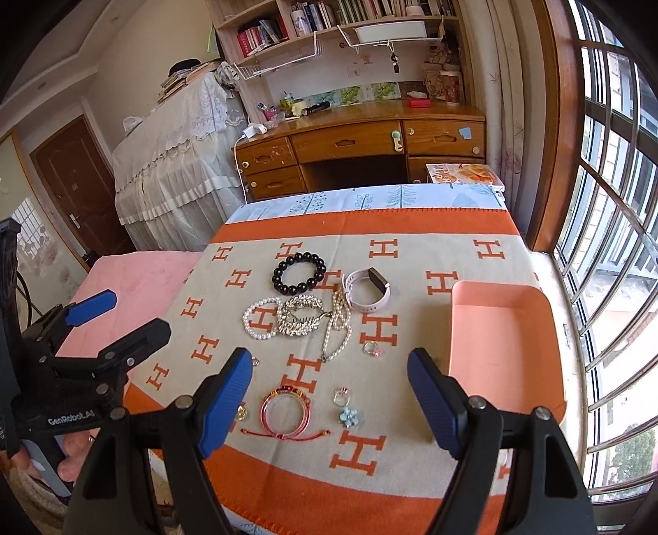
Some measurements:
[request] Of the spot at (137, 336) and the spot at (174, 117), which lies nearer to the camera?
[reply] The spot at (137, 336)
[request] Which is at a greater distance from the camera, the spot at (207, 366) or the spot at (208, 190)?
[reply] The spot at (208, 190)
[request] Estimate the real-world distance between the spot at (208, 190) and the spot at (137, 224). In mm, please.
[reply] Around 1100mm
[request] I'm trying to figure out if the spot at (137, 224) or the spot at (426, 143) is closer to the camera. Which?
[reply] The spot at (426, 143)
[request] Depth reading at the spot at (130, 186) (mm)?
[reply] Around 1446mm
